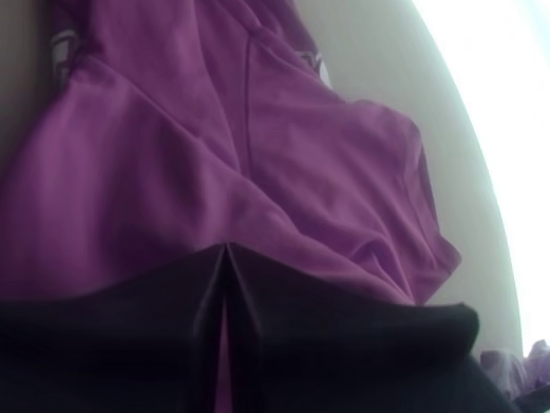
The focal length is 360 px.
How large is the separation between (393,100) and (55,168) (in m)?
0.259

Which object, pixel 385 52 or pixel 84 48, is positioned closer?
pixel 84 48

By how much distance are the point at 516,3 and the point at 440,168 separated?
36.1 cm

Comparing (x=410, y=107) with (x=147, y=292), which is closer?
(x=147, y=292)

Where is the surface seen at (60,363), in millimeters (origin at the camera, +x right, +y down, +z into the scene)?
(-24, 19, 34)

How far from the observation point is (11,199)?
0.276ft

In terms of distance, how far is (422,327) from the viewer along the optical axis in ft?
0.129

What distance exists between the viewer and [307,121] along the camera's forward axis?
19.0cm

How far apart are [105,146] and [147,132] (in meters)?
0.015

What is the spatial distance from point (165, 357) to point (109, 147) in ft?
0.291

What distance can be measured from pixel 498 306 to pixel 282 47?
1.202 ft

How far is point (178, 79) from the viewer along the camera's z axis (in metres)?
0.133

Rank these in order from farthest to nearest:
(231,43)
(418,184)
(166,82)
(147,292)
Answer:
(418,184)
(231,43)
(166,82)
(147,292)

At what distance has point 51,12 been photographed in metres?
0.122

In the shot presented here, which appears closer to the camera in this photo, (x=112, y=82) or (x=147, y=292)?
(x=147, y=292)

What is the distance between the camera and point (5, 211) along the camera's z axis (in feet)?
0.271

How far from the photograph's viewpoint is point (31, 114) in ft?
0.369

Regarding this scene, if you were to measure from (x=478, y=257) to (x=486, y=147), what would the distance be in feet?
0.552

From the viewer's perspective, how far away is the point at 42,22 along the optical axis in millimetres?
119

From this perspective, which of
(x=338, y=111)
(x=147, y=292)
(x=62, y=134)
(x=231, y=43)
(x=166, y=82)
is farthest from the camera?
(x=338, y=111)

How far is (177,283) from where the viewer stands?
0.219 ft

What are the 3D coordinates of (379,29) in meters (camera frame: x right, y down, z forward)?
(0.104, -0.163, 0.305)

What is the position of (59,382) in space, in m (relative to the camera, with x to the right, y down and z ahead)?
(-0.023, 0.021, 0.032)
